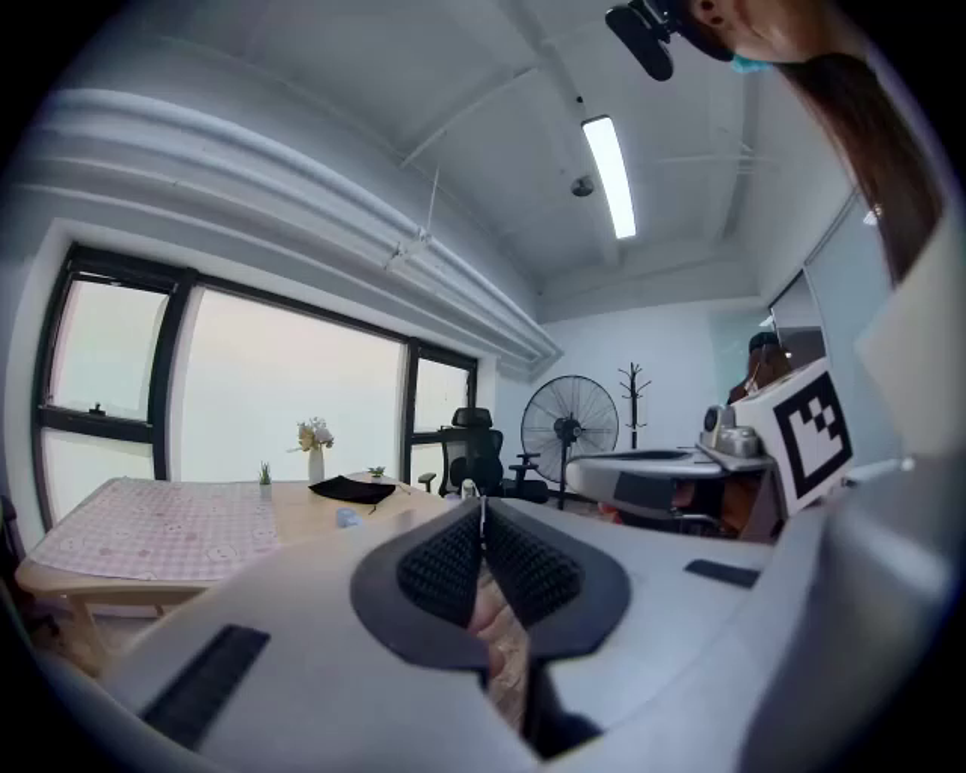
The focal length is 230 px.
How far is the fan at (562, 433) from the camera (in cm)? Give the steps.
True size ≈ 76.4 cm
Opposite edges: (535, 465), (603, 388)
Size in pixels = √((603 - 535)² + (465 - 388)²) = 103 px
Depth = focal length × true size / size in pixels = 230 × 76.4 / 103 = 170.6 cm
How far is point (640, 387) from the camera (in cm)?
246.4
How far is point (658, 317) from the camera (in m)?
2.422
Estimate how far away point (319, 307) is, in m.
1.327
